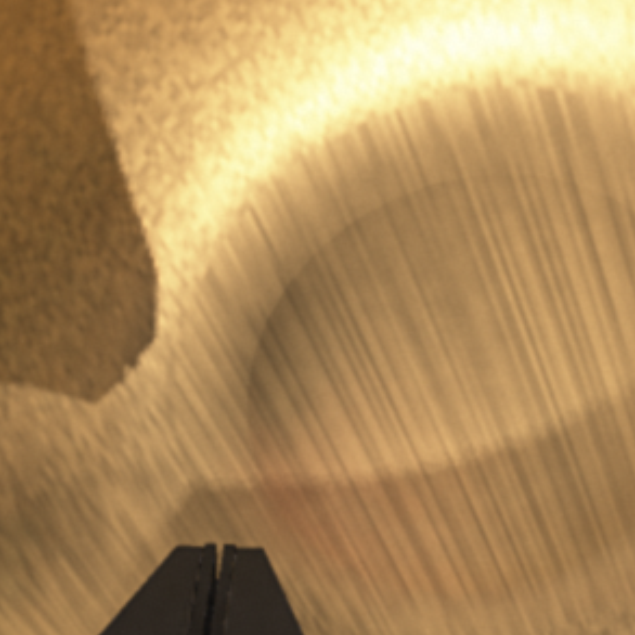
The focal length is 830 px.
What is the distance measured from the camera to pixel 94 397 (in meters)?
0.110

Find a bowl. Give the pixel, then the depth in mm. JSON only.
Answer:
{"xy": [391, 332], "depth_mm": 117}

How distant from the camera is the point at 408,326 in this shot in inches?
4.58

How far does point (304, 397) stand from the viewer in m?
0.120

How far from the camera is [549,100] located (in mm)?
106

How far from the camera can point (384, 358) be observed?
0.118 m

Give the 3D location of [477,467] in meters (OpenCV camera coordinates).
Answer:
(0.024, 0.023, 0.125)

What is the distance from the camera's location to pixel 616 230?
4.45 inches

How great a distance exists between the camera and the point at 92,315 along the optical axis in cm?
10.5

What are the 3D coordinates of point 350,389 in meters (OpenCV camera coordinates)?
(0.005, 0.010, 0.119)

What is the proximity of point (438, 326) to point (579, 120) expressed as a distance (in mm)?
31

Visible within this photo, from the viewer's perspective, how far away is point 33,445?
0.106 m

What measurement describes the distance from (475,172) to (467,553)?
0.060 metres
